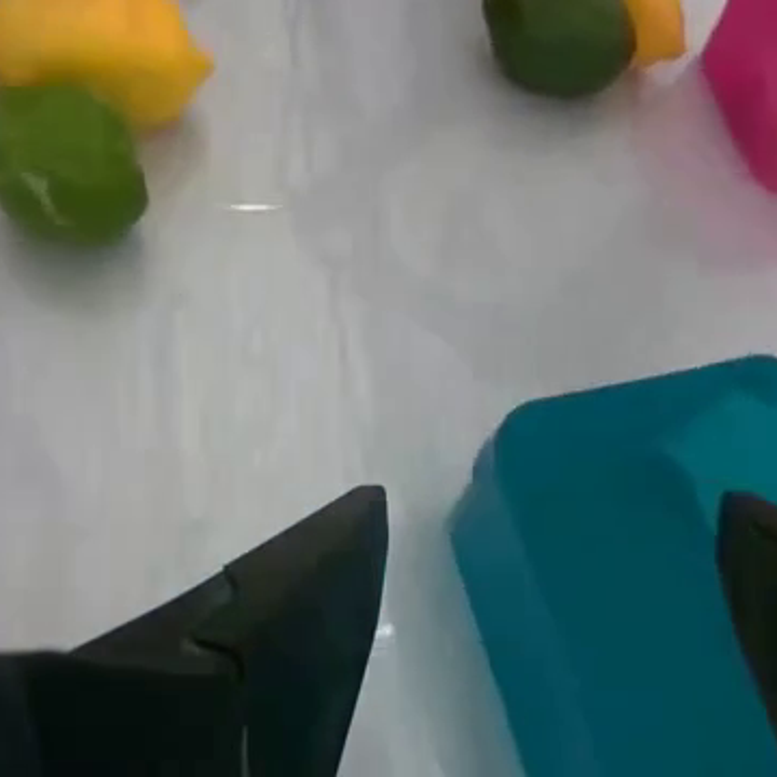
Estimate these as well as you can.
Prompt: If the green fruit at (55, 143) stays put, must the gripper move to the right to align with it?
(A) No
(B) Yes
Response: (A) No

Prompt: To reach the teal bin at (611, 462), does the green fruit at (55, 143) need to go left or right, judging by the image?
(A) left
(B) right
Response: (B) right

